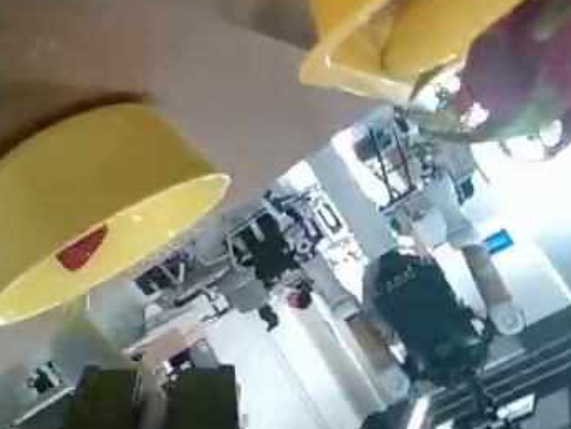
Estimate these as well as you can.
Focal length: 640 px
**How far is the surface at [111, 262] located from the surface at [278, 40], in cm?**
Around 13.7 centimeters, point to point.

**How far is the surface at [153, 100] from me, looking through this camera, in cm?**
Estimated at 27.4 centimeters.

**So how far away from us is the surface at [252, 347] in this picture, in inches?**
266.5 inches or so.

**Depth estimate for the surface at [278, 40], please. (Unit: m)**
0.301 meters from the camera.

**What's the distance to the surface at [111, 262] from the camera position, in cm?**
It's about 31.7 centimeters away.

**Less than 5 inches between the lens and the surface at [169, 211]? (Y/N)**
N

